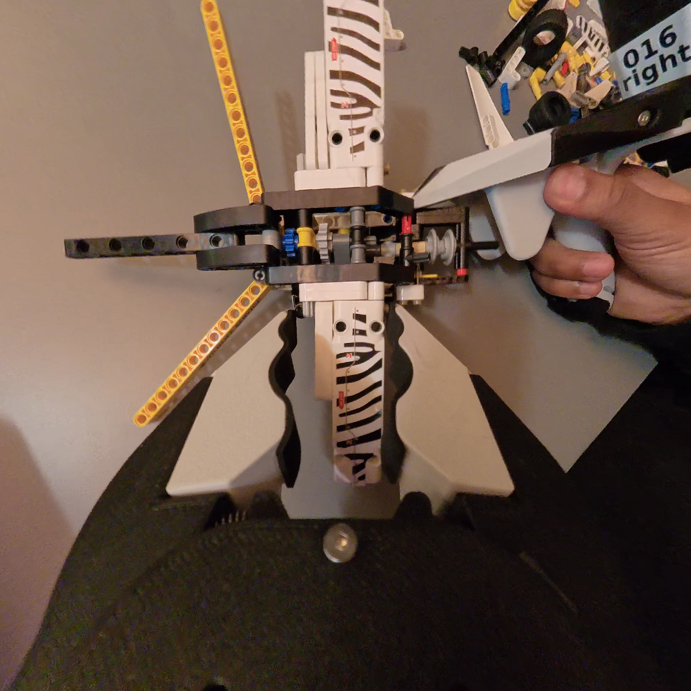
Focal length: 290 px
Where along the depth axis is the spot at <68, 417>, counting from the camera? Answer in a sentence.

The spot at <68, 417> sits 15 cm from the camera.

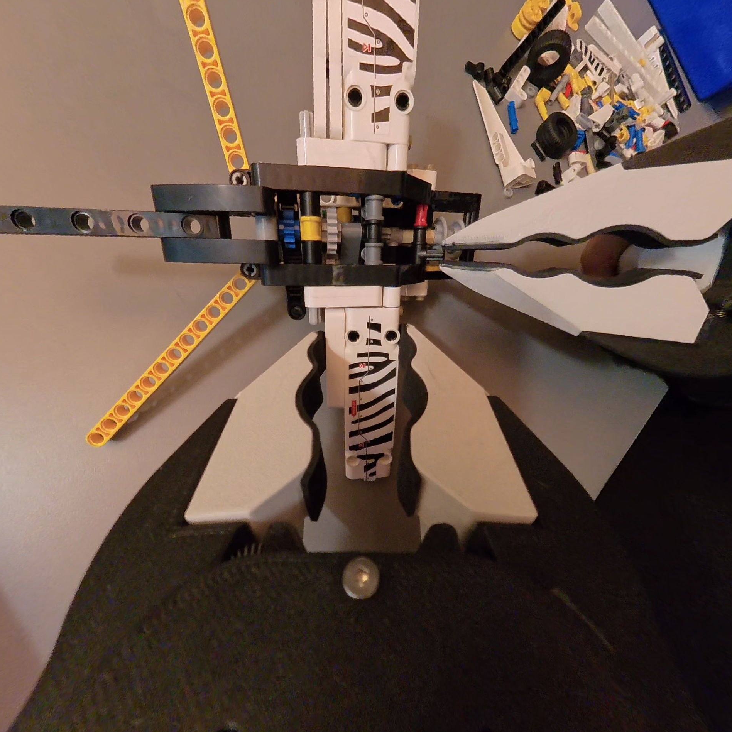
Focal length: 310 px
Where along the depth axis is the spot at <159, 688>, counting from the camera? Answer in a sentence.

The spot at <159, 688> sits 4 cm from the camera.

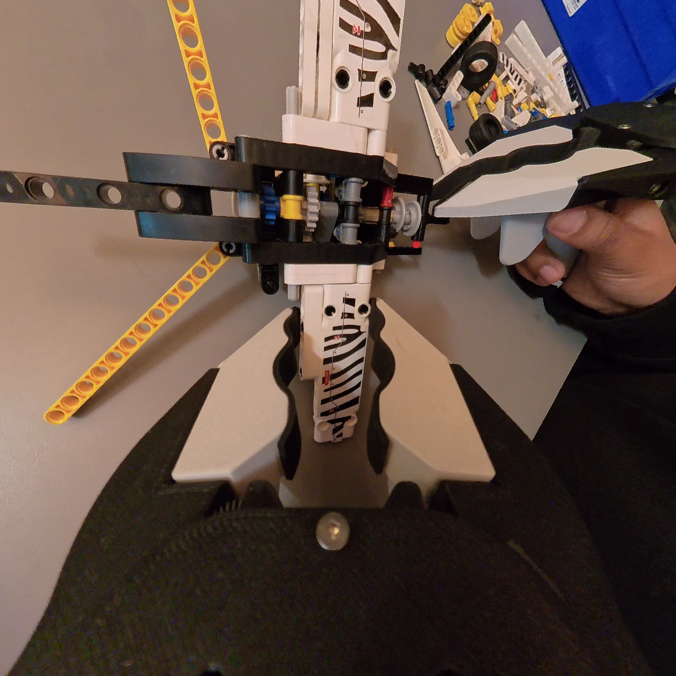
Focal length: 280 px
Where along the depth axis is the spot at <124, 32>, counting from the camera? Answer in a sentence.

The spot at <124, 32> sits 15 cm from the camera.

